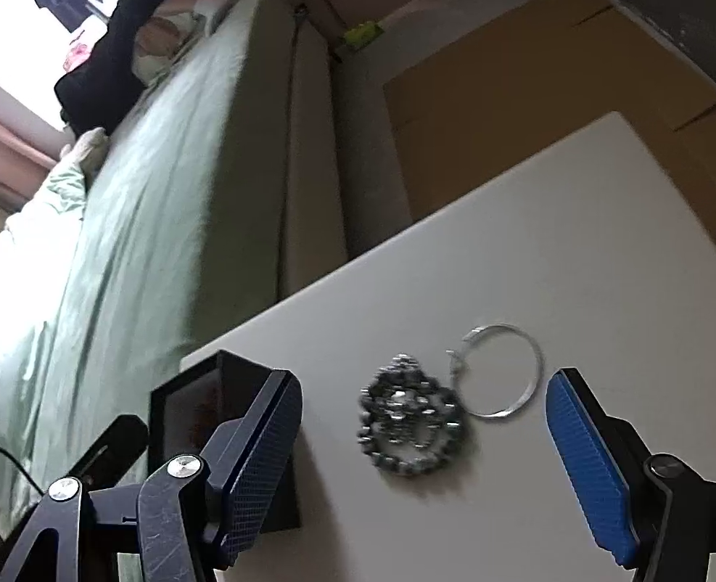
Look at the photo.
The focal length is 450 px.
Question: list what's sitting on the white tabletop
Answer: beaded bracelet, thin silver bangle, dark open box

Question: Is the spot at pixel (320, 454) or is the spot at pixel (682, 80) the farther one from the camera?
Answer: The spot at pixel (682, 80) is further away.

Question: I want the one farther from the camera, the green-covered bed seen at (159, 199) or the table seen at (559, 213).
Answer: The green-covered bed, it's more distant.

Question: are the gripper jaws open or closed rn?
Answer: The gripper jaws are open.

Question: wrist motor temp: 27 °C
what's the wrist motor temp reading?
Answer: The wrist motor is at 27 °C.

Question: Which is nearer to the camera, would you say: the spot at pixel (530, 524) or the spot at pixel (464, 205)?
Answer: Should be the spot at pixel (530, 524).

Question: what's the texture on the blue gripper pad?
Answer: fine raised grid of small bumps

